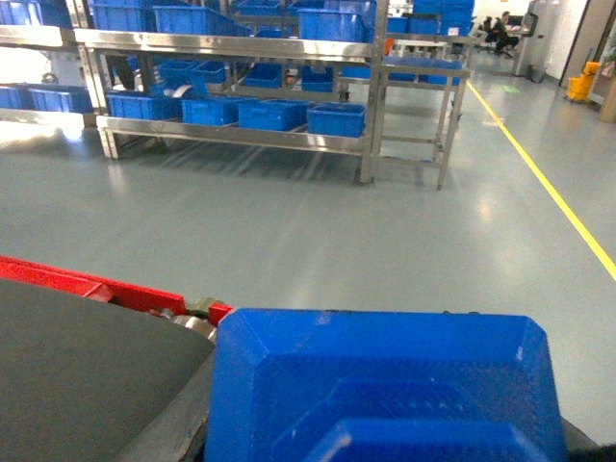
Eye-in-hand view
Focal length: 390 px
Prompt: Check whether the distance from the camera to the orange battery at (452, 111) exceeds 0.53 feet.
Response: Not in the image.

Prompt: Where in the image can you see a black conveyor belt?
Response: (77, 365)

